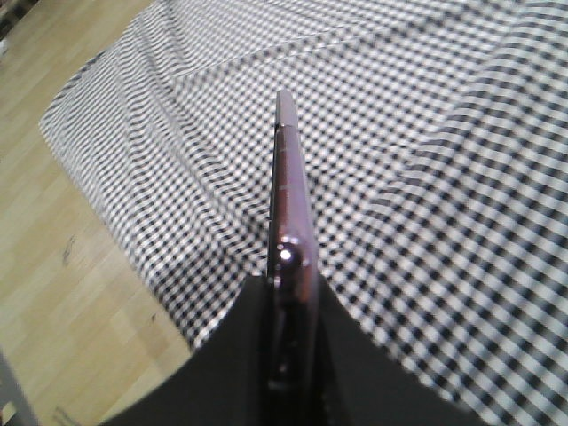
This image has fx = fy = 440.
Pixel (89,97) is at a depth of 1.166 meters.
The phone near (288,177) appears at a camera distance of 0.132 meters.
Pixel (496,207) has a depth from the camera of 0.463 meters.
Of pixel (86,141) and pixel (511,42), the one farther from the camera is pixel (86,141).
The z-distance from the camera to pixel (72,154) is 1.083 meters.
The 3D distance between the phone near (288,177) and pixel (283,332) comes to 0.050 meters.
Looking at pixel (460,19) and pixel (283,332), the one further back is pixel (460,19).
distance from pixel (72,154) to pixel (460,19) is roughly 0.906 meters
